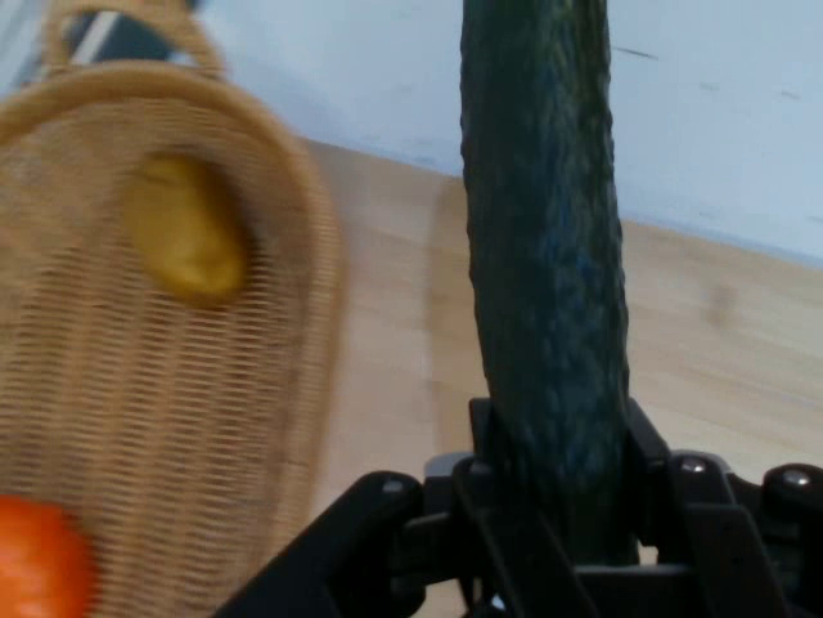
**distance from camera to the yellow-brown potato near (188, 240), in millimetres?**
404

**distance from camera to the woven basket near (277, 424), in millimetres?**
417

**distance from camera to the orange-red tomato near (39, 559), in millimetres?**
379

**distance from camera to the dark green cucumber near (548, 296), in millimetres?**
144

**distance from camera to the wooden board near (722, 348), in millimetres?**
391

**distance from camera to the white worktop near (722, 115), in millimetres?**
441

